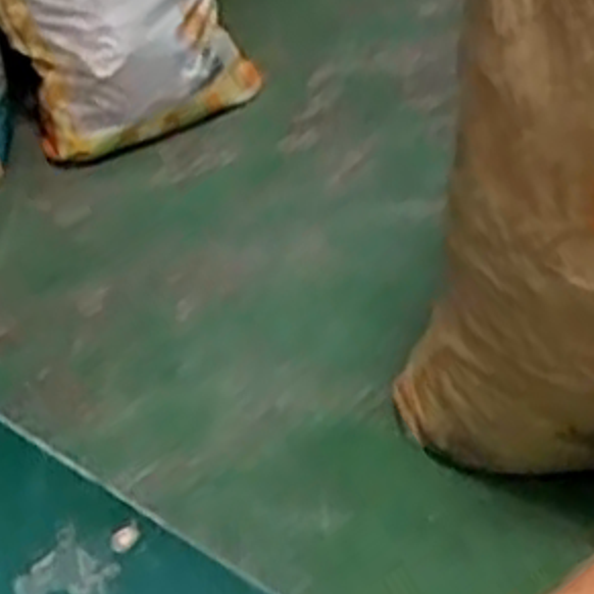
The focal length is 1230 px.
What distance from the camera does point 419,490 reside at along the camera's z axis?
1.323 metres

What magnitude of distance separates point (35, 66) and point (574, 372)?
1057mm

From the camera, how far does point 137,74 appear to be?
72.22 inches

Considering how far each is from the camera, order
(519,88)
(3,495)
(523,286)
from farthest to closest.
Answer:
(523,286), (519,88), (3,495)

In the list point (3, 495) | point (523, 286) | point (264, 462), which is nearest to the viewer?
point (3, 495)

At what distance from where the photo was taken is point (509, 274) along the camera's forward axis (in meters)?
1.091

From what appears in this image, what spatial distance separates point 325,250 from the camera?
1684 mm

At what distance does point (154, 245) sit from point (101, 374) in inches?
10.07

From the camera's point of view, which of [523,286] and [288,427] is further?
[288,427]

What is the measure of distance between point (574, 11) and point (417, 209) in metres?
0.827

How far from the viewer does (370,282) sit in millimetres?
1622

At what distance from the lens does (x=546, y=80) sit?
3.098ft

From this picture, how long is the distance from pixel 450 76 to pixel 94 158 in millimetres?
562

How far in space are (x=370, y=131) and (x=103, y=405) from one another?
2.095 ft

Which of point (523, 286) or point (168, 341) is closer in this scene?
point (523, 286)

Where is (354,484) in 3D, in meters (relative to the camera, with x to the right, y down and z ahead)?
(0.063, 0.209, 1.355)

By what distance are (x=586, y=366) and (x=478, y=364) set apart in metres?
0.121

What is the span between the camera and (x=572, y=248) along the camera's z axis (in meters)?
0.998

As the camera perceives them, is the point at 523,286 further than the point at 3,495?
Yes

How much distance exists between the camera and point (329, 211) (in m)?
1.758

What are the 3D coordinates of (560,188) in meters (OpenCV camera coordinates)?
(0.204, -0.083, 0.968)

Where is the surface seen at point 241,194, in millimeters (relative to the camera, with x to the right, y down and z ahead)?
(-82, -149, 1823)

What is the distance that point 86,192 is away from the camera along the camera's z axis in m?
1.844
